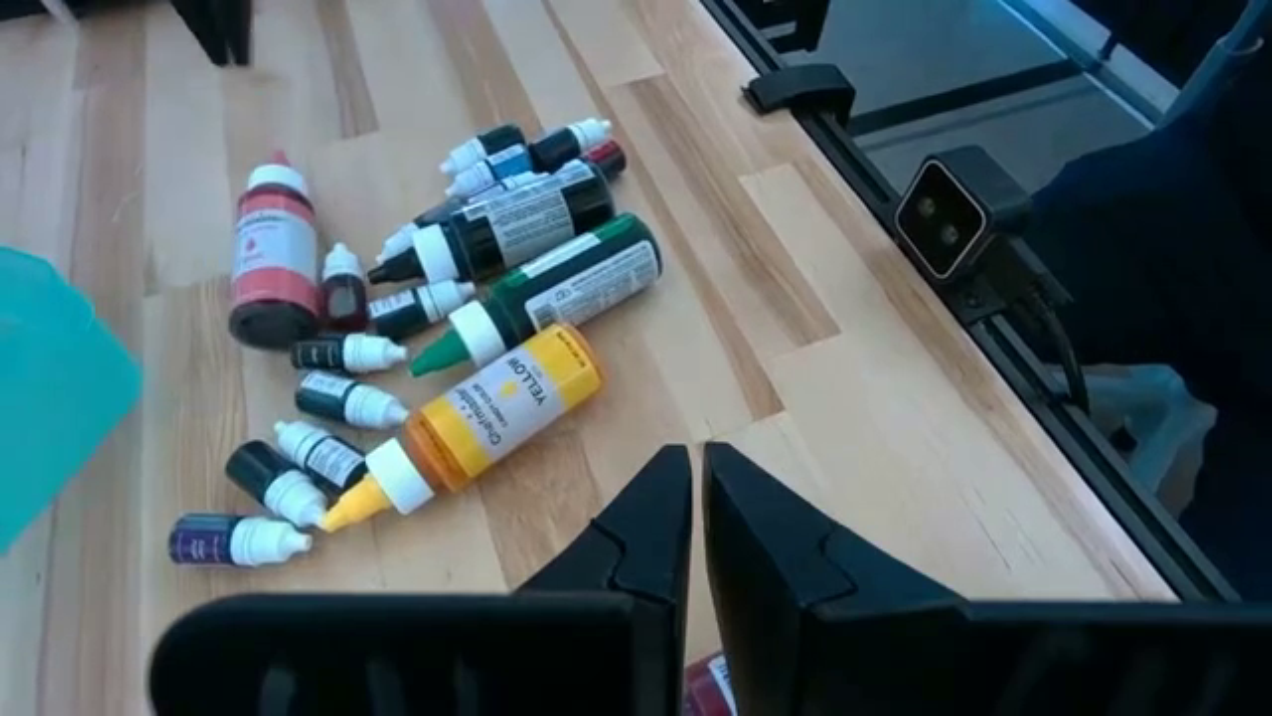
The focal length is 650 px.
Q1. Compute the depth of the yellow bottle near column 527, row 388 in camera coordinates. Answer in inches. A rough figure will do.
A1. 10 in

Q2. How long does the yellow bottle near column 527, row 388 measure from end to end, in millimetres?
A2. 119 mm

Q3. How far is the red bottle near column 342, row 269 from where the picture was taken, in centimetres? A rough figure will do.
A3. 30 cm

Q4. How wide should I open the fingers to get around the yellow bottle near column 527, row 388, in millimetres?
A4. 33 mm

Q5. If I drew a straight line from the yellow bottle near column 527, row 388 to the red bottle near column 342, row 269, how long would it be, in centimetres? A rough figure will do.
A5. 12 cm

